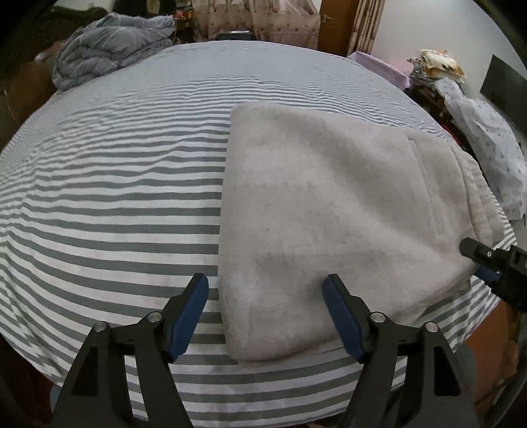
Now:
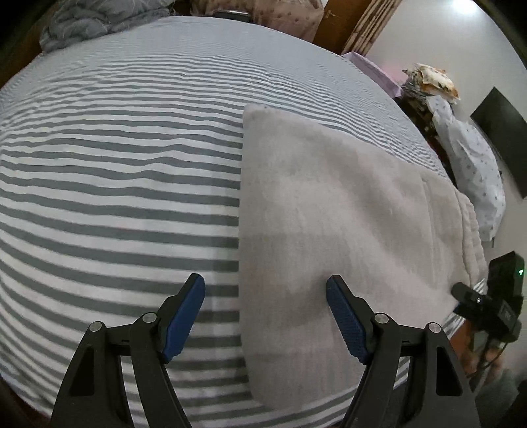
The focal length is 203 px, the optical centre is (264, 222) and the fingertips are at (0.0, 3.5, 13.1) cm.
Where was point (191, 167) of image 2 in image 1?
[189, 161]
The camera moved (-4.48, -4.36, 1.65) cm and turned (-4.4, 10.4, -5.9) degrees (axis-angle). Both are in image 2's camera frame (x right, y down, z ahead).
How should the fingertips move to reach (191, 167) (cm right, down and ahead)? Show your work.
Same point in image 1: (189, 161)
Lens distortion: small
With the camera's turn undone = (189, 161) rotated by (4.4, -10.4, 5.9) degrees = (149, 127)
Disparity in x = 149 - 191 = -42 px
Pixels from centre = 149 - 264 = -115 px
Depth = (focal length * move right - pixels from centre * move ahead) / disparity = (203 * (-4.48) - (-115) * 1.65) / (-42) = (-909.44 - (-189.75)) / (-42) = -719.69 / (-42) = 17.1 cm
Right of the camera ~ -6.7 cm
Down from the camera ~ -5.0 cm
From the fingertips = (right, down, depth) - fingertips = (-6.7, -5.0, 17.1) - (0.0, 3.5, 13.1) = (-6.7, -8.5, 4.0) cm
Is that point where the fingertips would close? no
